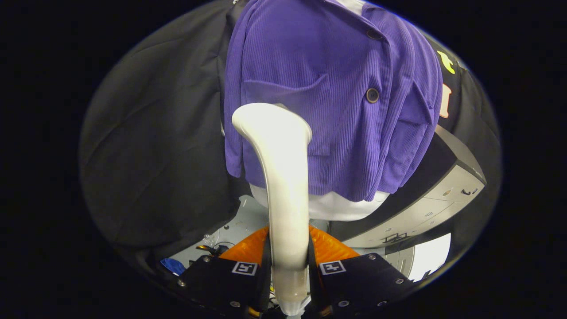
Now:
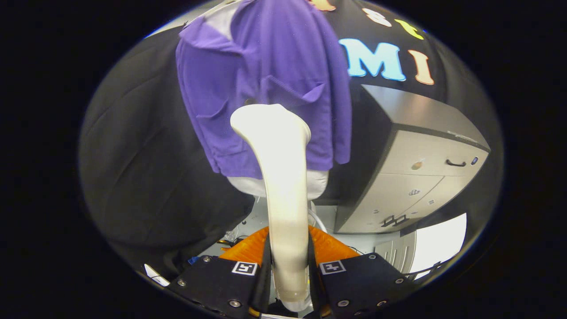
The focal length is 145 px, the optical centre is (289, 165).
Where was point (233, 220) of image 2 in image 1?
[214, 224]
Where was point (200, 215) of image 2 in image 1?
[179, 214]
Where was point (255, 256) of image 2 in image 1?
on the gripper
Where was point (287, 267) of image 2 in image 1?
moved
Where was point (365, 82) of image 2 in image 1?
hidden
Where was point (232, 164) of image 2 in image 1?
hidden
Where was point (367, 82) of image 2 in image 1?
hidden
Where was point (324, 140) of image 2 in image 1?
[411, 160]
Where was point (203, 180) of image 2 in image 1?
[189, 174]
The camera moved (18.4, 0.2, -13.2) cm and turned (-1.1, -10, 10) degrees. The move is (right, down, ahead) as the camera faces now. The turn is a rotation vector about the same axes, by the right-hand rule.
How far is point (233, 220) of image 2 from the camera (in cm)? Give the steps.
In image 1: (214, 224)
Lens distortion: too large to triangulate
Estimated depth ≈ 114.2 cm
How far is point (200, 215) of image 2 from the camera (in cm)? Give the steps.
In image 1: (179, 214)
Lens distortion: too large to triangulate
Estimated depth ≈ 87.1 cm
